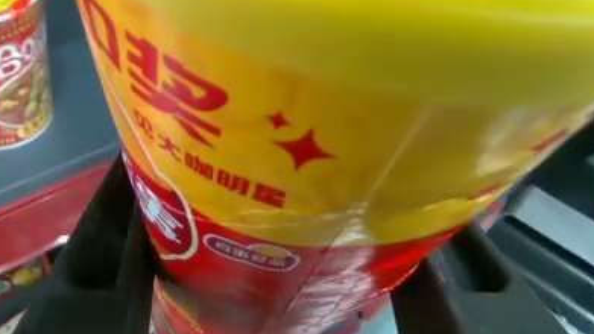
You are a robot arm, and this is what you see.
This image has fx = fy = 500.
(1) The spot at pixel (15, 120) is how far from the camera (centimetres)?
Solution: Roughly 28cm from the viewpoint.
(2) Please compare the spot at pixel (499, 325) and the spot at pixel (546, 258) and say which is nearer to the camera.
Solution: The nearer one is the spot at pixel (499, 325).
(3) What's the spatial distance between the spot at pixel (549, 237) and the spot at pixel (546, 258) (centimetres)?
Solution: I'd say 2cm.
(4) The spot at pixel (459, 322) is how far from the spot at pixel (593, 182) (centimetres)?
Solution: roughly 53cm
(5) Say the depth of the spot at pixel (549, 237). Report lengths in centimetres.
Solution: Depth: 47cm.
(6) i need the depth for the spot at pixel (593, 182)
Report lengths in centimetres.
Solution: The spot at pixel (593, 182) sits about 54cm away.
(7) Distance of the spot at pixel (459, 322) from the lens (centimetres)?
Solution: 8cm.
